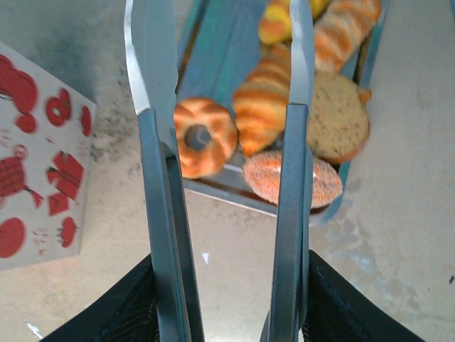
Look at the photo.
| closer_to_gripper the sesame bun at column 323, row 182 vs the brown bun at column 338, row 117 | the sesame bun |
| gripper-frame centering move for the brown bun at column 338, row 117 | right 12.5cm; down 2.5cm |
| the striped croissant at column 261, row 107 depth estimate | 32.2cm |
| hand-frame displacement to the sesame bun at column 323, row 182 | right 9.9cm; down 7.8cm; forward 19.1cm |
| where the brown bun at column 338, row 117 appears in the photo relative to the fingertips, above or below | above |
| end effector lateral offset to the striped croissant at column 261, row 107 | right 3.5cm |
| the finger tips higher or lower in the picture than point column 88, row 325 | higher |
